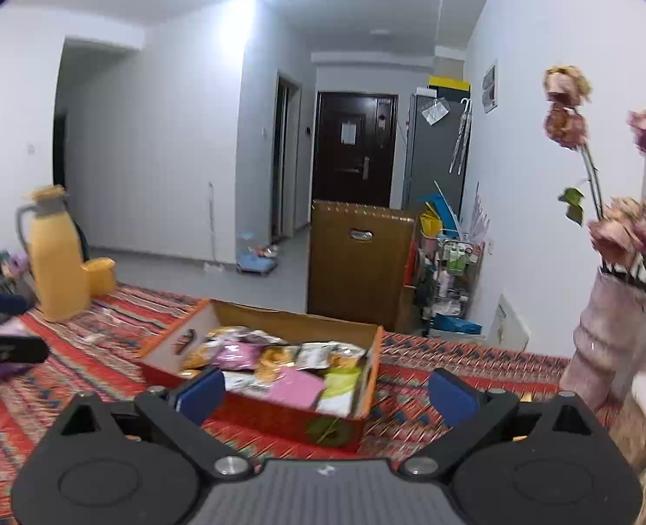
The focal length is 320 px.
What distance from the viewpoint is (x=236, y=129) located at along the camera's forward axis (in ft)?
8.573

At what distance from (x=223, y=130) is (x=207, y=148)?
0.756 ft

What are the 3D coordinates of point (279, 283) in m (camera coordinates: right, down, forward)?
(-0.382, 0.183, 2.801)

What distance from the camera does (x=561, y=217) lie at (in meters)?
0.839

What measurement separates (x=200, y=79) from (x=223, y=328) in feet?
9.387

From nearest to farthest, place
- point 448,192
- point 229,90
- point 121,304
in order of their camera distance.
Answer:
point 121,304, point 229,90, point 448,192

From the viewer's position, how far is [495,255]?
5.112ft

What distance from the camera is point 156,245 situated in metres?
3.174

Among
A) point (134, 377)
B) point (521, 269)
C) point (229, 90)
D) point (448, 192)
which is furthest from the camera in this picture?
point (448, 192)

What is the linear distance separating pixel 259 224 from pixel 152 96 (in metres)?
1.860

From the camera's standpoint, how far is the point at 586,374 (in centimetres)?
39.6

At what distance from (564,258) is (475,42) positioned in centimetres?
246.3

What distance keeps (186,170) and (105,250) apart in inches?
64.15

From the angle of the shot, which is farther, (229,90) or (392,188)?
(392,188)

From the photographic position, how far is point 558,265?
833mm

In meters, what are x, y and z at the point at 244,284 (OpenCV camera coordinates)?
(-0.680, 0.181, 2.745)

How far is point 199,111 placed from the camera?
8.605 feet

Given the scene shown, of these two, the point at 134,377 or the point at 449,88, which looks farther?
the point at 449,88

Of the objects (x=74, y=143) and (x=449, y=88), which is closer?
(x=449, y=88)

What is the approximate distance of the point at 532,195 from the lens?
1.108 meters

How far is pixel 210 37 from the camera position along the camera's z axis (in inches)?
93.64

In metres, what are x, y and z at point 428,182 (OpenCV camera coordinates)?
(0.956, -0.746, 2.794)

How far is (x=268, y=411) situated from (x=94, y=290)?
659 millimetres
